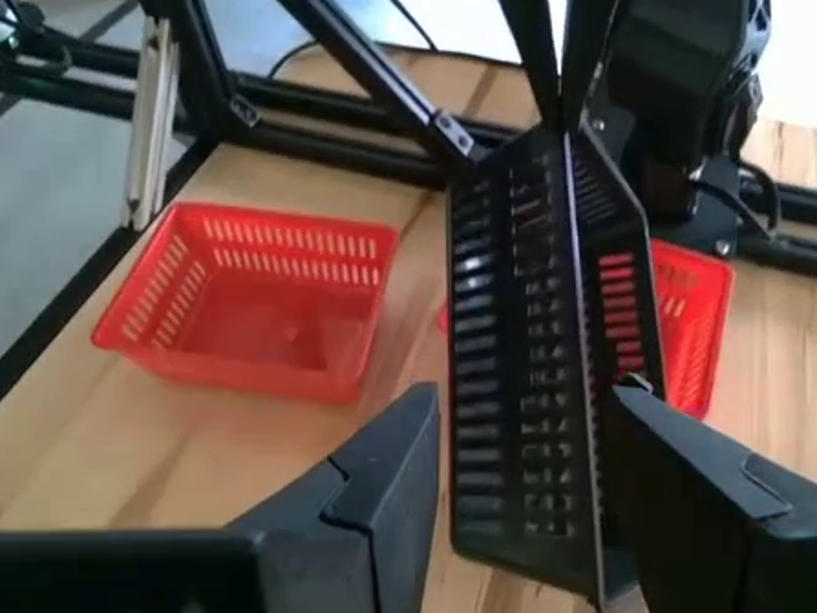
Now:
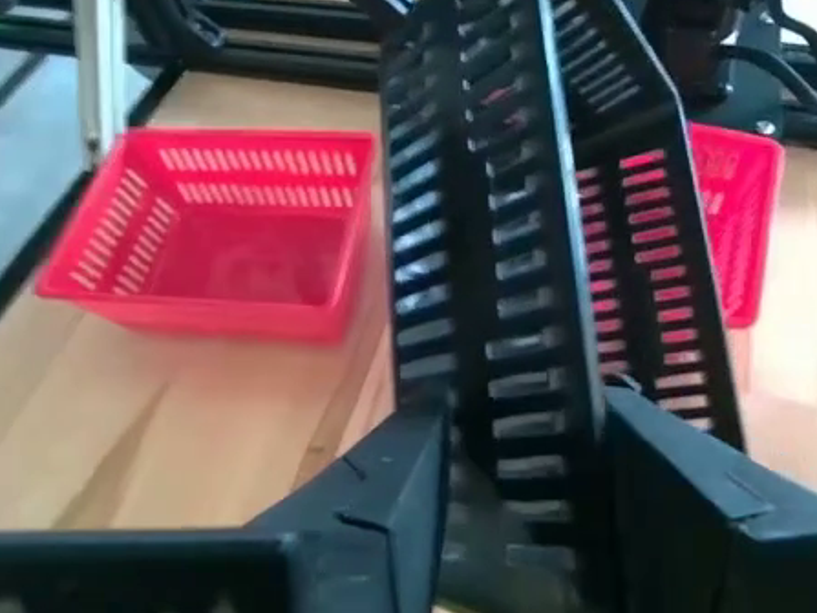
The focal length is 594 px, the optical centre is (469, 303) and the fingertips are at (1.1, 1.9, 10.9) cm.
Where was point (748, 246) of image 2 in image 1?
[705, 347]
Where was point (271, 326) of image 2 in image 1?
[297, 389]
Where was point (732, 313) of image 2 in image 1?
[691, 403]
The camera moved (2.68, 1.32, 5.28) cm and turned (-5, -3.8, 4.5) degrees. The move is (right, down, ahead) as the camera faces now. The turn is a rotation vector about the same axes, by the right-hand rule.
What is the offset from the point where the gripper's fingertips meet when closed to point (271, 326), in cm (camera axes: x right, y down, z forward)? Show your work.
In image 1: (297, 389)
Lens distortion: small
Corrected for the turn = (297, 389) rotated by (5, 3.8, -4.5) degrees = (345, 347)
Disparity in x = 345 − 271 = 74 px
Pixels from centre = 345 − 469 = -124 px
Depth = (focal length × move right − pixels from centre × move ahead) / disparity = (594 × 2.68 − (-124) × 5.28) / 74 = (1591.92 − (-654.72)) / 74 = 2246.64 / 74 = 30.4 cm
Right of the camera = (x − centre x) × depth / focal length = (271 − 469) × 30.4 / 594 = -10.1 cm
Down from the camera = (y − centre y) × depth / focal length = (326 − 303) × 30.4 / 594 = 1.2 cm
From the fingertips = (right, down, depth) − fingertips = (-10.1, 1.2, 30.4) − (1.1, 1.9, 10.9) = (-11.2, -0.7, 19.5) cm
Between the fingers? no
